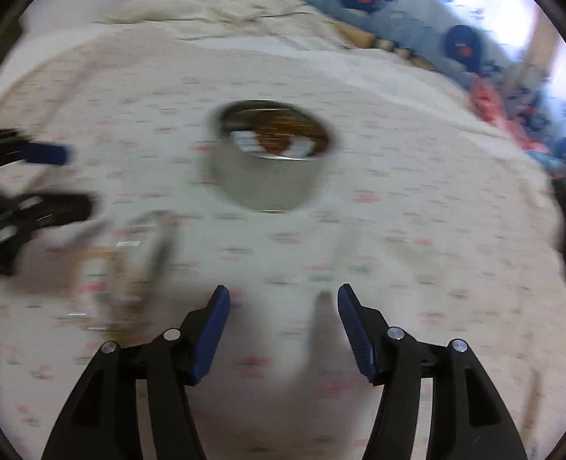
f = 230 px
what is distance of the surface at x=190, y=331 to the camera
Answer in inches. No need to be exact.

Roughly 3 inches.

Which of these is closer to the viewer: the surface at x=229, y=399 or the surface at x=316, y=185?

The surface at x=229, y=399 is nearer.

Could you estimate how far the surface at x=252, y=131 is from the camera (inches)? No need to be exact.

The surface at x=252, y=131 sits about 7 inches away.

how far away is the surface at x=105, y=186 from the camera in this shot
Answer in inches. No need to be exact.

The camera is 6 inches from the surface at x=105, y=186.

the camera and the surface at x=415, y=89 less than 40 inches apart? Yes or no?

yes

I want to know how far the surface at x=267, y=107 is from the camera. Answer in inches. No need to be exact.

Roughly 7 inches from the viewpoint.

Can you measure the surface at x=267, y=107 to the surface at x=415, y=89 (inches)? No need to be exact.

They're about 19 inches apart.

